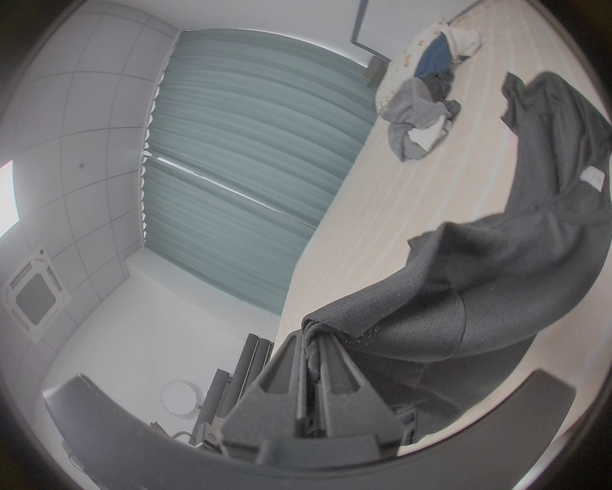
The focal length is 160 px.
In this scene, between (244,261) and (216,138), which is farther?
(244,261)

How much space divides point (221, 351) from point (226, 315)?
528mm

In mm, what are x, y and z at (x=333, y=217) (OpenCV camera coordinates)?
(178, -171, 1028)

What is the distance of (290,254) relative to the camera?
6.551 ft

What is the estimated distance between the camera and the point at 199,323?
2066 millimetres

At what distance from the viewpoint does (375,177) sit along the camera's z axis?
612 mm

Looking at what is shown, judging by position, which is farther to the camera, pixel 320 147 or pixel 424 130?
pixel 320 147

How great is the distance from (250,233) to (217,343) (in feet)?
5.52

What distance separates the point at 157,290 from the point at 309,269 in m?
2.64

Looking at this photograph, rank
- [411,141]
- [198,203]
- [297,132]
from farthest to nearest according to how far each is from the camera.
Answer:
[198,203] → [297,132] → [411,141]

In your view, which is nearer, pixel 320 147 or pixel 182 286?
pixel 320 147

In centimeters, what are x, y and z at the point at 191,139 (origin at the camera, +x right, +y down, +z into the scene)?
(-127.5, -117.4, 142.3)

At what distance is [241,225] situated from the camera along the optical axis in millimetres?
1881

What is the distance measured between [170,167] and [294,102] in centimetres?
167.0

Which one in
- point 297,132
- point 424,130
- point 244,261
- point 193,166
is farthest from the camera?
point 244,261

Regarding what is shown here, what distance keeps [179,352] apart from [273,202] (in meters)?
2.40

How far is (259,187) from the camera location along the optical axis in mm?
1647

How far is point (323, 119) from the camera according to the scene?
1.29 metres

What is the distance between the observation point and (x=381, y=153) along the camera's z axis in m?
0.65

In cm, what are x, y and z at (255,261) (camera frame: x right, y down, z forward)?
(-65.1, 21.3, 210.5)

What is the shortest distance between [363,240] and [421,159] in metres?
0.28

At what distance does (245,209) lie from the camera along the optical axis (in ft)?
5.83

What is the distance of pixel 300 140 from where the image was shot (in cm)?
139.9
